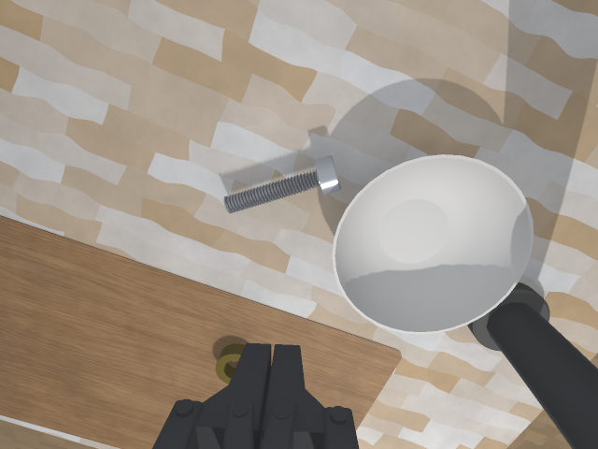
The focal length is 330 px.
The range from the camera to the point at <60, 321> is 17.2 inches.
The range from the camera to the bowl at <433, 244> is 15.0 inches.
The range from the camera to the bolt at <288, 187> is 13.4 inches.
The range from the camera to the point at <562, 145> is 13.5 inches.
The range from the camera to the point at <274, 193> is 13.5 inches.
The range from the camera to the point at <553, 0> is 11.7 inches.
